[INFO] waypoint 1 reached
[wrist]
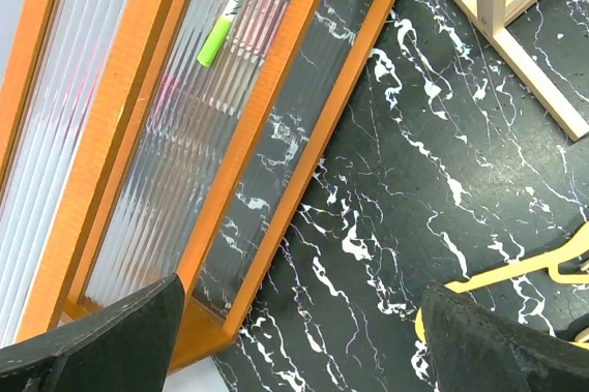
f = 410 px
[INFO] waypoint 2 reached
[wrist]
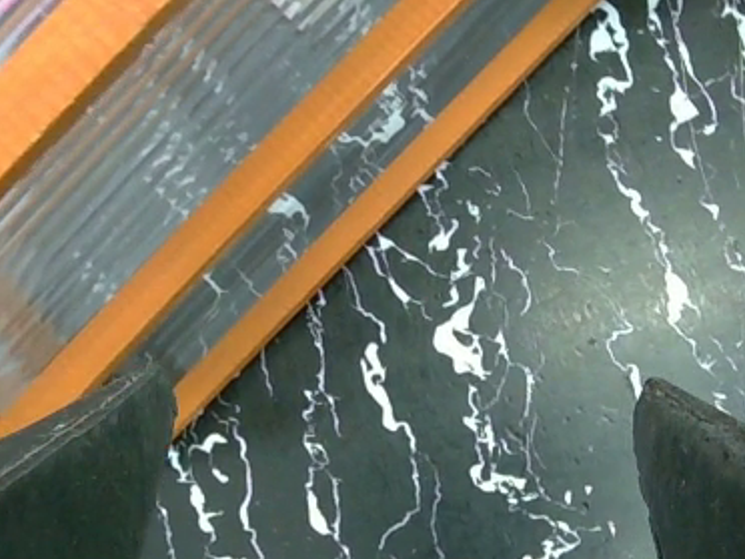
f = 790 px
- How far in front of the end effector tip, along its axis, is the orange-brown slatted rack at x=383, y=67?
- 193 mm
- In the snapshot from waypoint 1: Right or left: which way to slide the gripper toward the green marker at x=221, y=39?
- Left
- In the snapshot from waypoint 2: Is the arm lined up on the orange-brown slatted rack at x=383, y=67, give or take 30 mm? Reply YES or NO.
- NO
